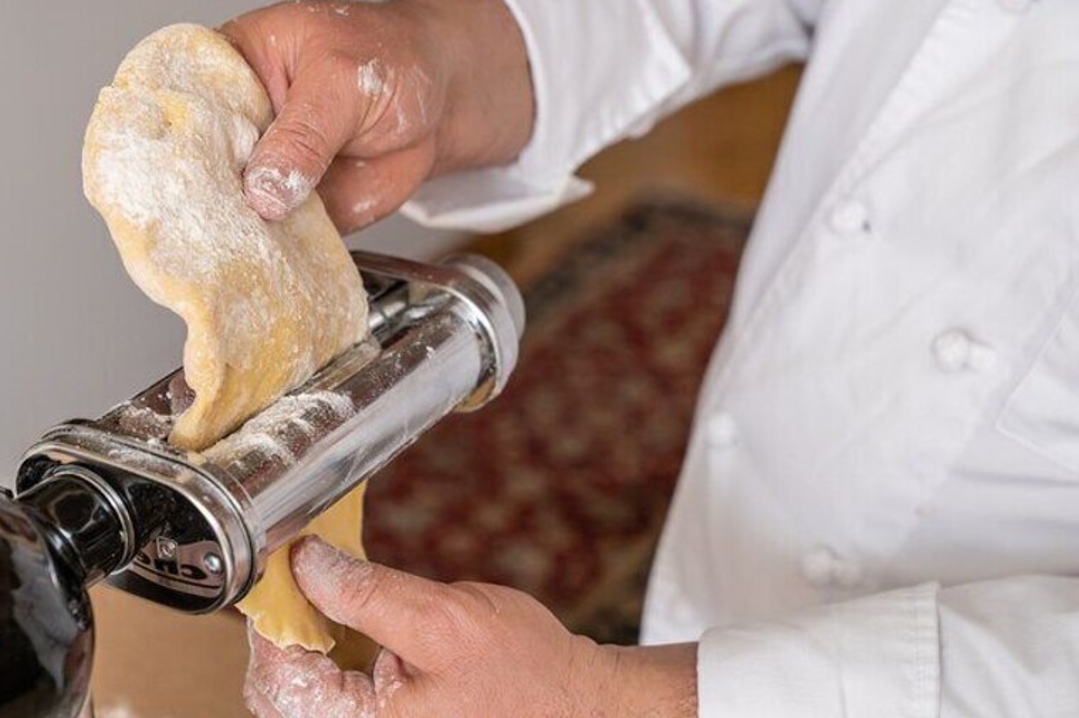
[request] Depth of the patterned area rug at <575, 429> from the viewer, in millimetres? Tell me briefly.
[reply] I'd estimate 2218 millimetres.
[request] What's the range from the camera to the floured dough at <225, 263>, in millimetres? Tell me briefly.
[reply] It's roughly 845 millimetres from the lens.
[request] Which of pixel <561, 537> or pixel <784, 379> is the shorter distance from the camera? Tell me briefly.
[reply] Pixel <784, 379> is nearer.
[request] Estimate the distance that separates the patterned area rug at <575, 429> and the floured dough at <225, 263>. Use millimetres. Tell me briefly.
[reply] Roughly 1392 millimetres in a straight line.
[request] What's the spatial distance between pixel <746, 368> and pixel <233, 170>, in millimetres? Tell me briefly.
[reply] About 352 millimetres apart.
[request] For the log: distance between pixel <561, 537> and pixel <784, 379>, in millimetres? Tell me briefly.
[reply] Best guess: 950 millimetres.
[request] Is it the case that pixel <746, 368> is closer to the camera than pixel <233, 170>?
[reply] No
